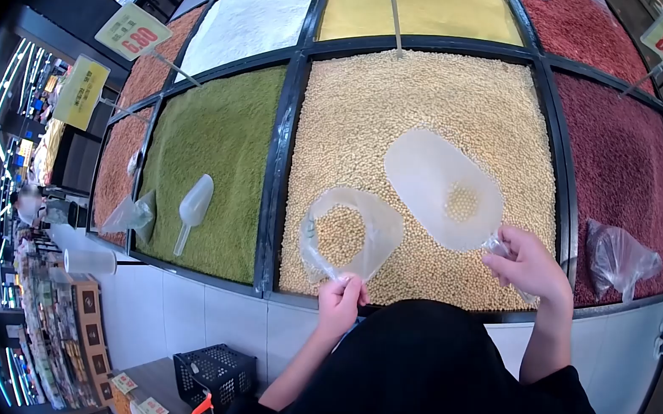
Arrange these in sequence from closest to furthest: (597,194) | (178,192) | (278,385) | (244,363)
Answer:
(278,385) < (597,194) < (178,192) < (244,363)

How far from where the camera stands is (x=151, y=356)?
1633mm

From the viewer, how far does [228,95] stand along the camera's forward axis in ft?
2.729

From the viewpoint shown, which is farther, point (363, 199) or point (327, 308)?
point (363, 199)

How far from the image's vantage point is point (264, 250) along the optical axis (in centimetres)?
67.3

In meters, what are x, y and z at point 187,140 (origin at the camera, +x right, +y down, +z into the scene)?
(-0.483, -0.221, 0.750)

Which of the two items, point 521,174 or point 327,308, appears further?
point 521,174

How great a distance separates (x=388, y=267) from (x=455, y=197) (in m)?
0.277

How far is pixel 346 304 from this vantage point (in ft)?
1.250

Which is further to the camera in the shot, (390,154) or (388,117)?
(388,117)

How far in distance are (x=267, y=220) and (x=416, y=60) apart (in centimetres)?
62.2

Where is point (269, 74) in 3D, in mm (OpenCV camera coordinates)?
(-226, -466, 814)

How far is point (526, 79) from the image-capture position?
56.1 centimetres

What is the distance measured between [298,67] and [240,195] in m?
0.445

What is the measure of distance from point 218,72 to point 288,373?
99.6 centimetres

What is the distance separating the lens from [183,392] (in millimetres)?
1131

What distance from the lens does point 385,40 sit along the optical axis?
0.671m

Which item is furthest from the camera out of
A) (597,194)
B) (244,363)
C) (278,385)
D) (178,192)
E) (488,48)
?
(244,363)

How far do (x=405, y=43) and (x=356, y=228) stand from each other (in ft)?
1.890

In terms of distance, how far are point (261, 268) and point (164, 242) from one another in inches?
18.84

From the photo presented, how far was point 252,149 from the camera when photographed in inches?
29.65

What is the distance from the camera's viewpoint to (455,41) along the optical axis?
0.620 m

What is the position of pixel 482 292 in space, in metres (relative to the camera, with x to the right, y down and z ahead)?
(0.350, 0.201, 0.513)
